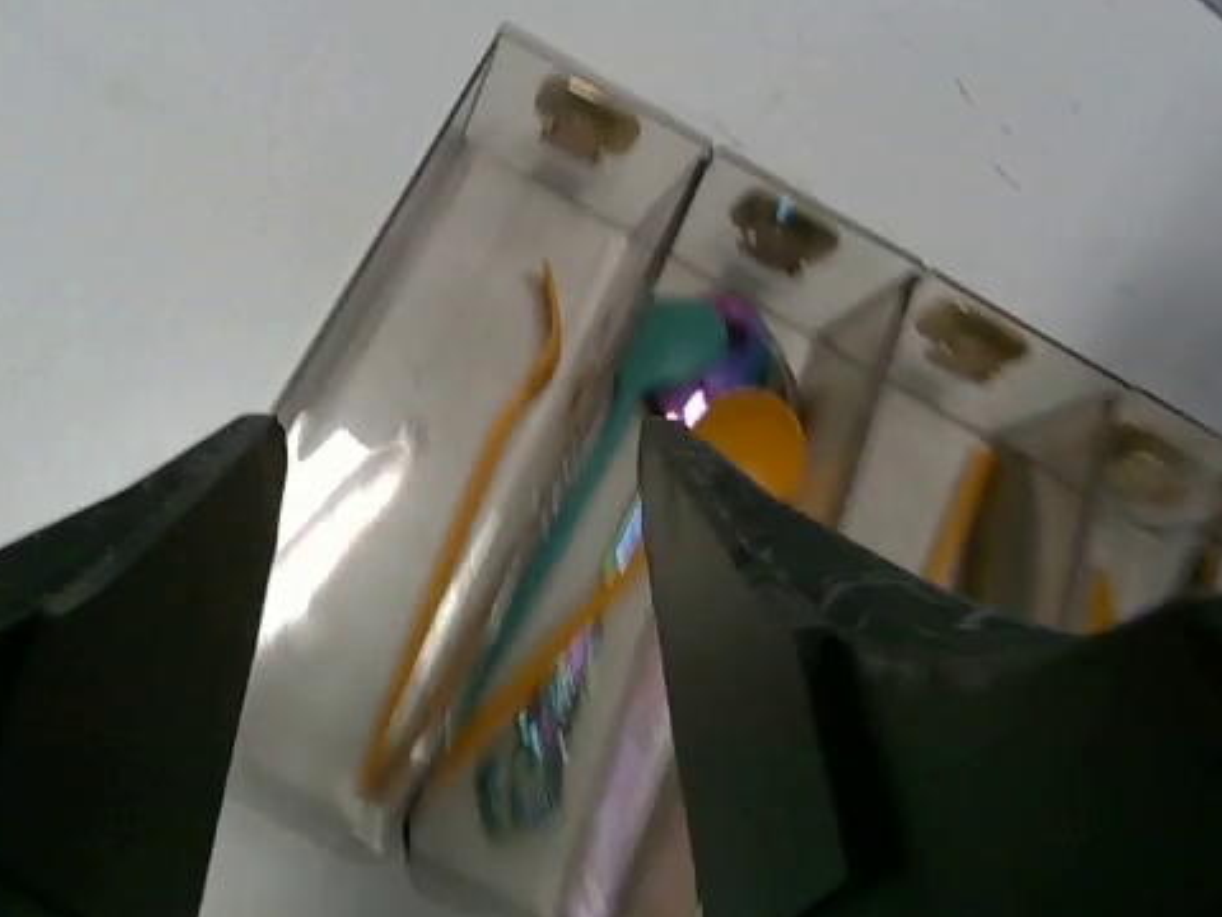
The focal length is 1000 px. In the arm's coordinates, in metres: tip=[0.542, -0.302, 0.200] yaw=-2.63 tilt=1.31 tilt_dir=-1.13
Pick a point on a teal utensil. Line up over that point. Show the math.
Teal utensil: pixel (678, 342)
Spot straight below the gripper: (340, 605)
Gap right in the image ~ 0.106 m
Gap up in the image ~ 0.087 m
Image right, in the arm's axes = (cos(yaw), sin(yaw)) = (cos(-2.63), sin(-2.63)) = (-0.872, -0.490)
Image up, in the arm's axes = (-sin(yaw), cos(yaw)) = (0.490, -0.872)
Move = gap right * image right + gap up * image up = 0.106 * (-0.872, -0.490) + 0.087 * (0.490, -0.872) = (-0.050, -0.128) m
Goal = tip + move = (0.542, -0.302) + (-0.050, -0.128) = (0.492, -0.430) m
Length of the move = sqrt((-0.050)**2 + (-0.128)**2) = 0.137 m
Lined up already (within 0.02 m)? 0.137 >= 0.02, so no
